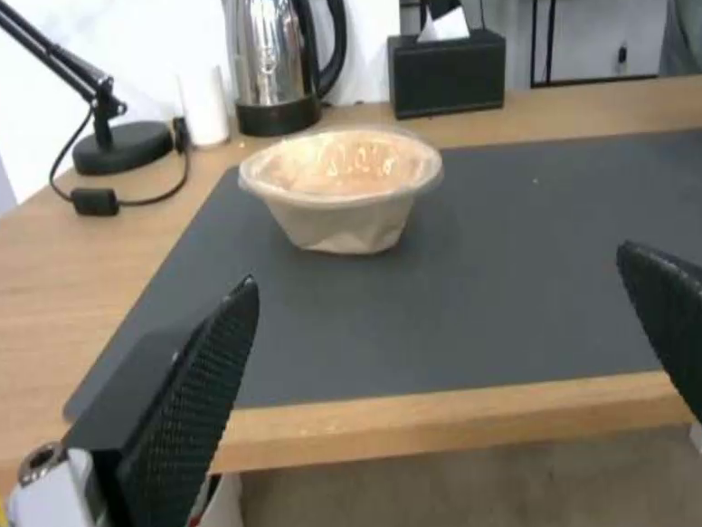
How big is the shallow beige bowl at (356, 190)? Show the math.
True size ~ 16.5 cm
Edges: (244, 190), (426, 190)
Size in the image = 426 - 244 = 182 px
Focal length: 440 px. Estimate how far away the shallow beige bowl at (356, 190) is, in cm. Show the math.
Distance = focal length * true size / size in the image = 440 * 16.5 / 182 = 39.9 cm
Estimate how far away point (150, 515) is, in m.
0.07
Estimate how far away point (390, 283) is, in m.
0.39
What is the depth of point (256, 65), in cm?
71.2
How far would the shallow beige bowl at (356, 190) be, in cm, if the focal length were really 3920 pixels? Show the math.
Distance = focal length * true size / size in the image = 3920 * 16.5 / 182 = 355.4 cm
